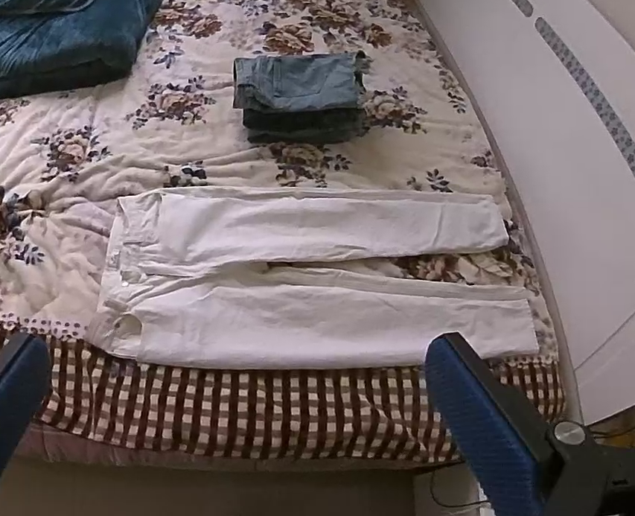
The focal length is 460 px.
What's the range from the camera to the spot at pixel (196, 491)? Use m. Answer in a sentence.
Answer: The distance between the camera and the spot at pixel (196, 491) comes out to 1.001 m.
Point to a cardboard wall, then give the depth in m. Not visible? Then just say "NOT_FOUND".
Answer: NOT_FOUND
Locate a folded blue quilt and estimate the distance from the camera (m). Not visible? Then just say "NOT_FOUND".
Answer: (40, 24), 0.998 m
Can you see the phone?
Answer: no
At which pixel can you see a white headboard, and how far away, in m? Not visible? Then just say "NOT_FOUND".
Answer: (569, 113), 0.879 m
How far is the spot at pixel (554, 34) from me, looking through this camera? Use m. Tell me briefly.
Answer: The spot at pixel (554, 34) sits 0.894 m from the camera.
